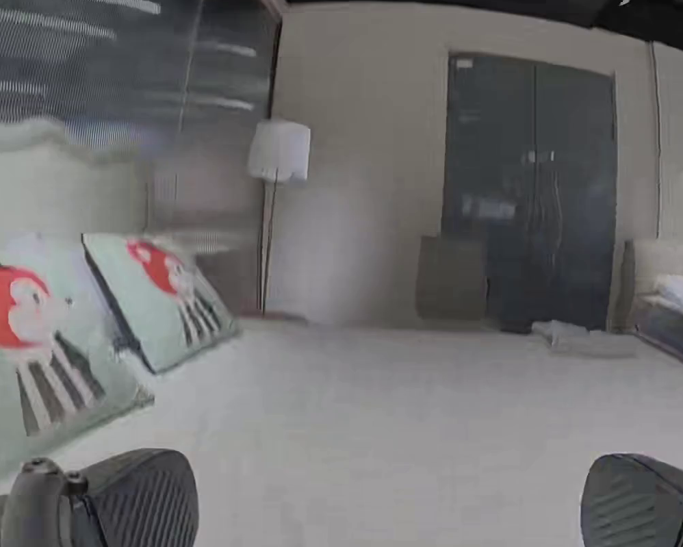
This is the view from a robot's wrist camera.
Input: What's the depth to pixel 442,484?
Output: approx. 0.48 m
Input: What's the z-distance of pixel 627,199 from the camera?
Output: approx. 2.54 m
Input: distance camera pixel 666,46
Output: approx. 2.27 m
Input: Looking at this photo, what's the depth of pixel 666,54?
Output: approx. 2.28 m
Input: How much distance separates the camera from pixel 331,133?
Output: approx. 2.86 m
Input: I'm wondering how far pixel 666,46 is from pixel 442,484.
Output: approx. 4.06 m
